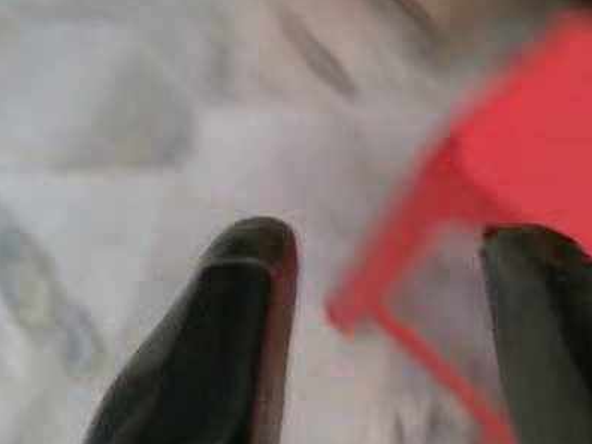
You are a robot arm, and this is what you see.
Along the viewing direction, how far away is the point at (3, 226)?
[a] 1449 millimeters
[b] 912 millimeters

b

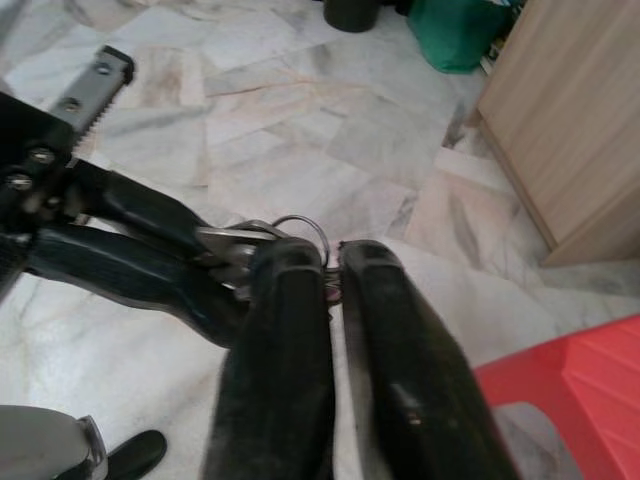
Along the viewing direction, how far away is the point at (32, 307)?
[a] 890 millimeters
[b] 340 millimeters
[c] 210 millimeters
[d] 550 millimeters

a

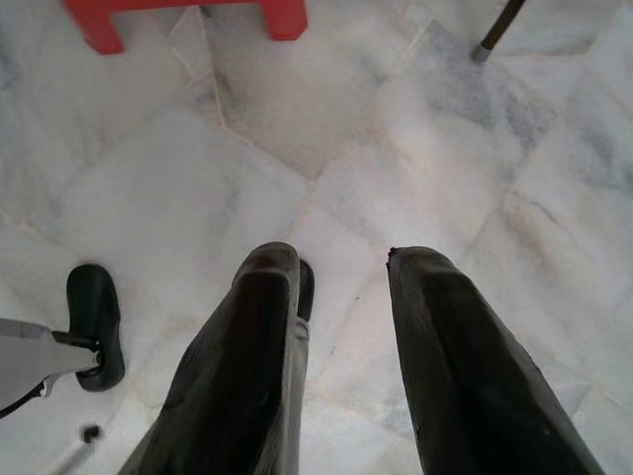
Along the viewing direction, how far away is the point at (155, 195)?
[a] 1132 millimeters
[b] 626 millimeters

b

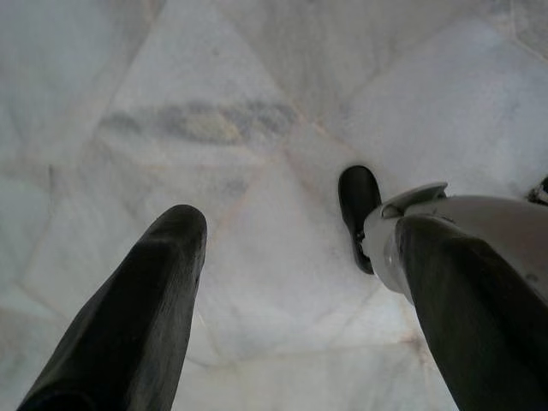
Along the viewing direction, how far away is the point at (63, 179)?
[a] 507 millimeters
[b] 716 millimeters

b

